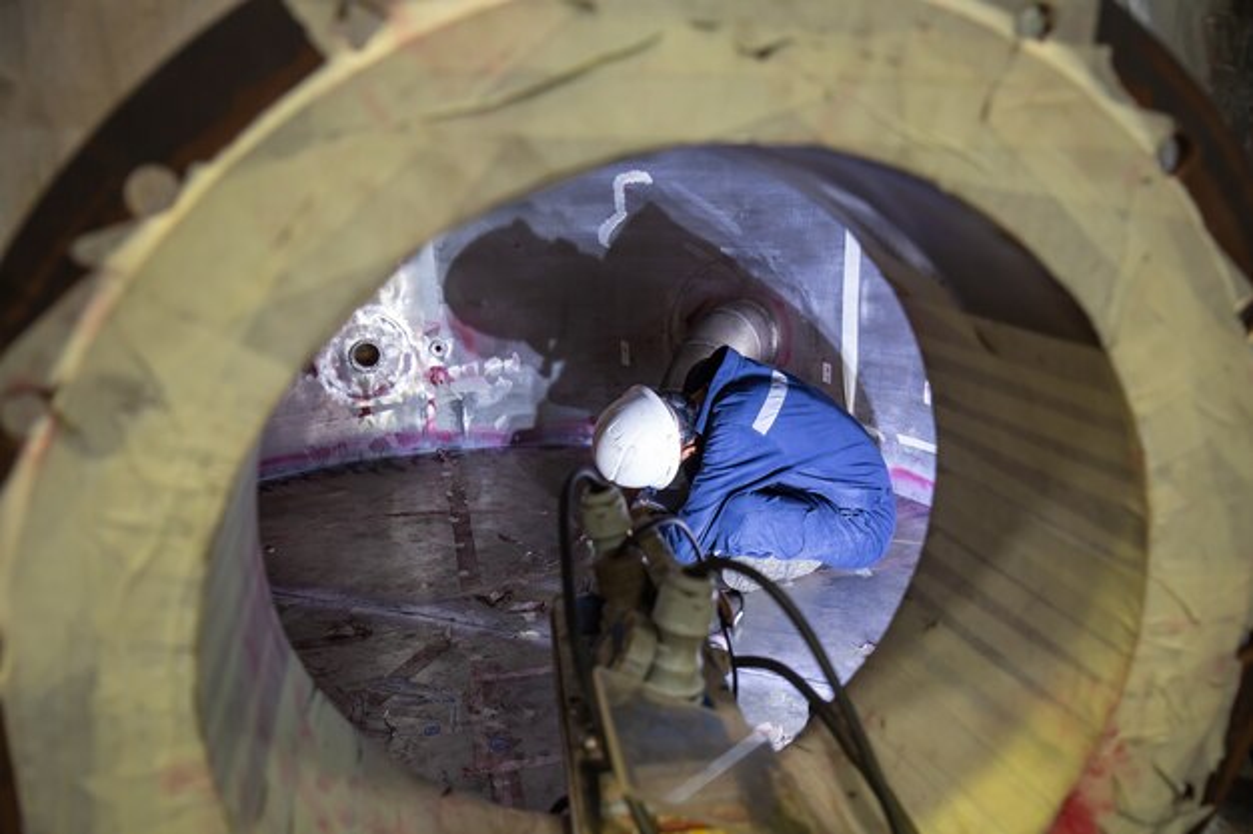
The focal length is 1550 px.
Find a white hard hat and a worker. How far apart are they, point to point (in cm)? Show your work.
White hard hat: pixel (639, 441), depth ≈ 365.6 cm
Worker: pixel (753, 467), depth ≈ 382.7 cm
Difference across the image ≈ 29.1 cm
Depth difference = 382.7 − 365.6 = 17.1 cm
Total distance = √(difference across the image² + depth difference²) = √(29.1² + 17.1²) = 33.8 cm
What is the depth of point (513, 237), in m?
4.980
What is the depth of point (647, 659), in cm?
251.5
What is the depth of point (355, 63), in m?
2.142
